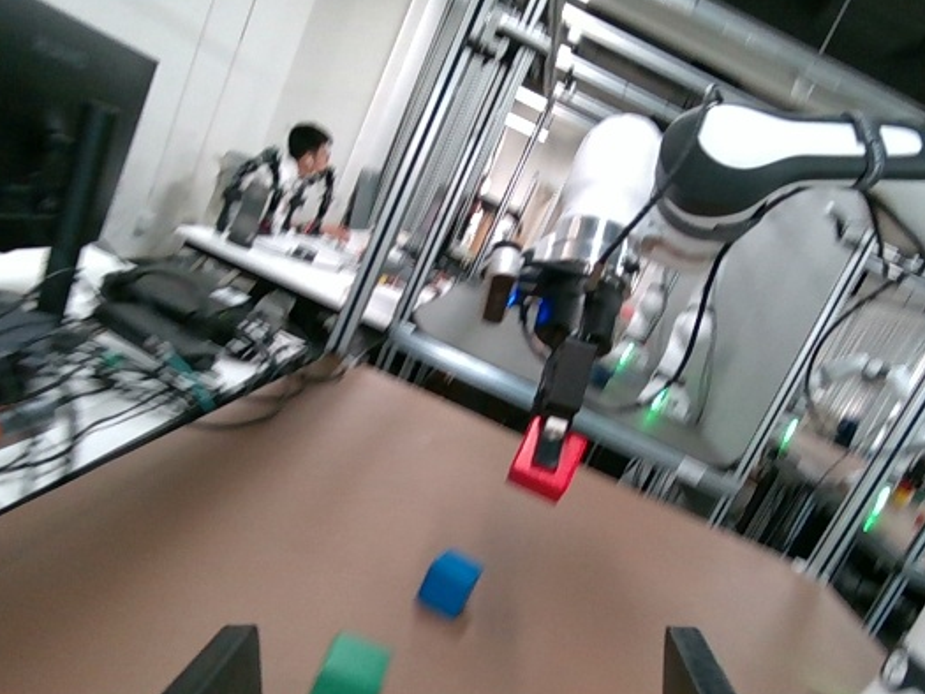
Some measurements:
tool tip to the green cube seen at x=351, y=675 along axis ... 13.4 inches
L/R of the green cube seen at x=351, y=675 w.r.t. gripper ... Left
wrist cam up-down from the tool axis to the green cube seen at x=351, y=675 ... Down by 7.6 inches
